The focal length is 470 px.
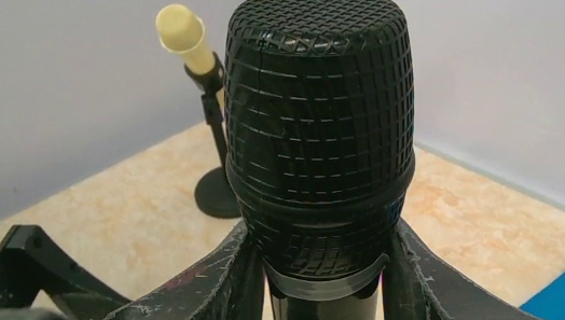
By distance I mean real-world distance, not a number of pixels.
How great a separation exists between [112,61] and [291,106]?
77.0 centimetres

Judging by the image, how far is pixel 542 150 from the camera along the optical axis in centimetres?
64.6

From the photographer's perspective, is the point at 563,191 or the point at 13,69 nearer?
the point at 563,191

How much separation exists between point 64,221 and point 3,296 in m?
0.401

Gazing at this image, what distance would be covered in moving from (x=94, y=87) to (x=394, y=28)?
0.775 meters

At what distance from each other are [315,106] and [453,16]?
2.146ft

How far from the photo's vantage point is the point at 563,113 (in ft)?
1.968

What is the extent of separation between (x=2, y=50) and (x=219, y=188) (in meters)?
0.346

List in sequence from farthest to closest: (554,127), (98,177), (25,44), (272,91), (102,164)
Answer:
(102,164)
(98,177)
(25,44)
(554,127)
(272,91)

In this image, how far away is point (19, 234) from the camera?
0.327m

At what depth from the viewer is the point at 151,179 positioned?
2.502 ft

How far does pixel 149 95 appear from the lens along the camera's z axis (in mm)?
867

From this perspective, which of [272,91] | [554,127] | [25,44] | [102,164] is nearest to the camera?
[272,91]

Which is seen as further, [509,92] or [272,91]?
[509,92]

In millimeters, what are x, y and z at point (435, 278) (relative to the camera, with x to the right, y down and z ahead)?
(30, 23, 89)

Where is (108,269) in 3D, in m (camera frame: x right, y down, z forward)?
(-0.216, 0.139, 0.617)

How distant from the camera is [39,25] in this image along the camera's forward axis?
2.301ft

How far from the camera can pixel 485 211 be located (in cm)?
63.5

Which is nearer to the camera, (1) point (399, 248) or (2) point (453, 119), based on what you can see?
(1) point (399, 248)

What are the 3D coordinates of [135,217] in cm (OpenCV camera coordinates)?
(-20.6, 8.1, 69.3)

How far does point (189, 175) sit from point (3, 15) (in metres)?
0.326

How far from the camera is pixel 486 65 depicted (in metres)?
0.655

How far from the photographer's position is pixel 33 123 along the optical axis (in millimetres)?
752
